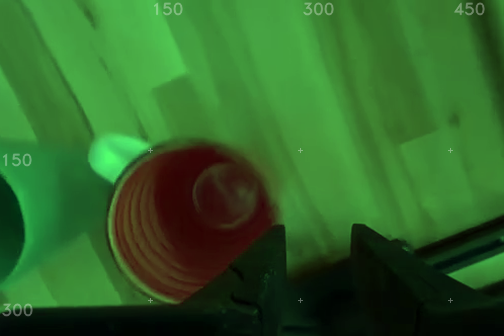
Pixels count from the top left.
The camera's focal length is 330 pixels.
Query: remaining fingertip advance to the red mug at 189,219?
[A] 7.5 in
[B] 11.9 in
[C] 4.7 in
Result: C
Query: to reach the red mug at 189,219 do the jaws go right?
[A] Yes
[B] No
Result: B
